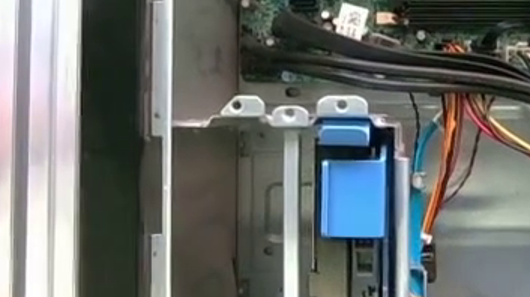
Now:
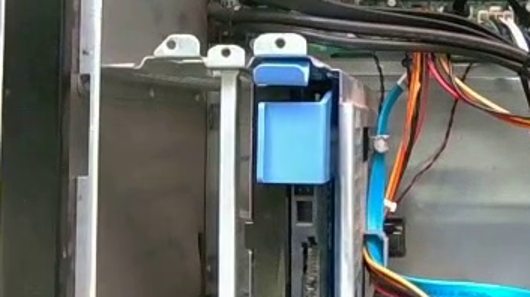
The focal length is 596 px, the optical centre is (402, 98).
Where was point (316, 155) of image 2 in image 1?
[377, 211]
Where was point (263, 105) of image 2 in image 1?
[326, 163]
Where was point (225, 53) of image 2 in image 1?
[289, 113]
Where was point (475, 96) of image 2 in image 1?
[510, 137]
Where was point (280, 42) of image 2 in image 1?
[341, 104]
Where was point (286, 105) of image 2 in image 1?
[347, 163]
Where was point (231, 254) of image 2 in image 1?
out of view
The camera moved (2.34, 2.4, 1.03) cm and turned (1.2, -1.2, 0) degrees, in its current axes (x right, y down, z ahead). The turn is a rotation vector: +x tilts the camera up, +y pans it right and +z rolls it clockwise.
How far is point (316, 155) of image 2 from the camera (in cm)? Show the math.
Same point in image 1: (377, 211)
Lens distortion: small
With the camera's turn undone = (377, 211) rotated by (-1.2, 1.2, 0) degrees = (389, 224)
Disparity in x = 389 - 316 = 73 px
Pixels from centre = 389 - 402 = -13 px
Depth = (focal length * move right - pixels from centre * move ahead) / disparity = (596 * 2.34 - (-13) * 1.03) / 73 = (1394.64 - (-13.39)) / 73 = 1408.03 / 73 = 19.3 cm
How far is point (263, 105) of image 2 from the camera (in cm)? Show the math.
Same point in image 1: (326, 163)
Lens distortion: small
With the camera's turn undone = (326, 163) rotated by (-1.2, 1.2, 0) degrees = (338, 175)
Disparity in x = 338 - 263 = 75 px
Pixels from centre = 338 - 402 = -64 px
Depth = (focal length * move right - pixels from centre * move ahead) / disparity = (596 * 2.34 - (-64) * 1.03) / 75 = (1394.64 - (-65.92)) / 75 = 1460.56 / 75 = 19.5 cm
